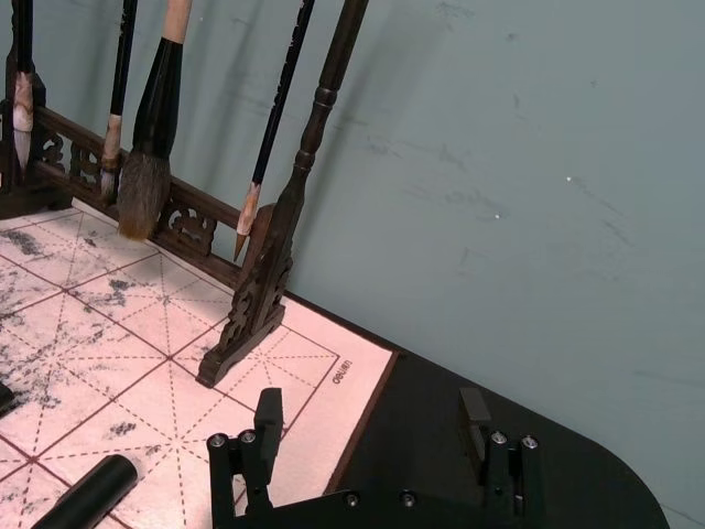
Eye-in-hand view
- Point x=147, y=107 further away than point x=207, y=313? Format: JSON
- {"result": false}
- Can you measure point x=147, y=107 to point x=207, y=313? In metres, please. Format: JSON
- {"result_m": 0.170}
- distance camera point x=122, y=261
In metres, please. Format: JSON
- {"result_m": 0.386}
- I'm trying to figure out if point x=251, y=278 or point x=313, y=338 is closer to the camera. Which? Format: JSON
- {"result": "point x=251, y=278"}
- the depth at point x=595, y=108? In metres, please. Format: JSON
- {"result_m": 0.330}
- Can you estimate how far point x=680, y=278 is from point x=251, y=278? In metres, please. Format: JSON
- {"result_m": 0.342}
